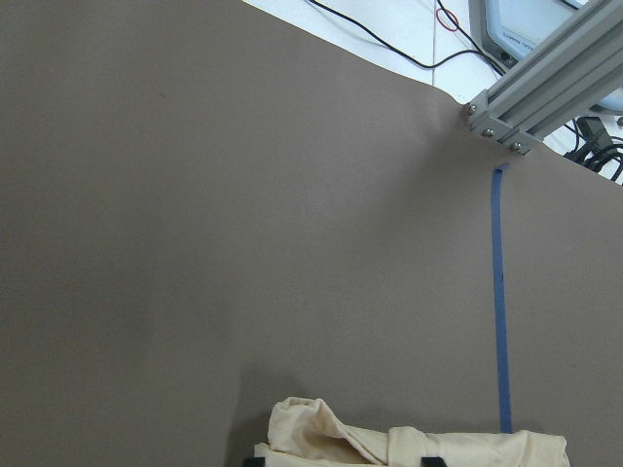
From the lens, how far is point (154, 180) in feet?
0.883

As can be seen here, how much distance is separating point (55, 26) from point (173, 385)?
9.11 inches

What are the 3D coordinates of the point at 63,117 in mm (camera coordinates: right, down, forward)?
(-144, -69, 261)

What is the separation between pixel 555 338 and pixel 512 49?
0.471 m

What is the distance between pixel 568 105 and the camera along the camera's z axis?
0.363 metres

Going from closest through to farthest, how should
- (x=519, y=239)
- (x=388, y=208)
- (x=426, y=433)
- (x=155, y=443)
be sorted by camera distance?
(x=155, y=443), (x=426, y=433), (x=388, y=208), (x=519, y=239)

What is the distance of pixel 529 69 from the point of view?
13.93 inches

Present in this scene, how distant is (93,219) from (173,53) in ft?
0.444

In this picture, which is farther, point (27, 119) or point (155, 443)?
point (27, 119)

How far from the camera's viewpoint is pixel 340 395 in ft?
0.871

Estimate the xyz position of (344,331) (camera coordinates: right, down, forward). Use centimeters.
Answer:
(2.0, 5.9, 28.2)

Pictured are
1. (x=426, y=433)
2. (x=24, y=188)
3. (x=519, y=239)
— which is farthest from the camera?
(x=519, y=239)

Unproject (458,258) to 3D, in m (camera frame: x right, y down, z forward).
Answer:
(0.112, 0.017, 0.346)

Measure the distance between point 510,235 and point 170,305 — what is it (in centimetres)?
28.0

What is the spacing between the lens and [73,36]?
284 millimetres

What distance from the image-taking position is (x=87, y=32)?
28.9 centimetres

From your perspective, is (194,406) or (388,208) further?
(388,208)

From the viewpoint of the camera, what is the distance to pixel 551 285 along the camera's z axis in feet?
1.236

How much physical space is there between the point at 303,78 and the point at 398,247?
150 mm

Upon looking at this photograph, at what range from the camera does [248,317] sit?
26.1cm

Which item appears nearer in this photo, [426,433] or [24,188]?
[24,188]

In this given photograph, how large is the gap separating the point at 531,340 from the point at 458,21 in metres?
0.519

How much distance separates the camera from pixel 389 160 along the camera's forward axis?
356 mm
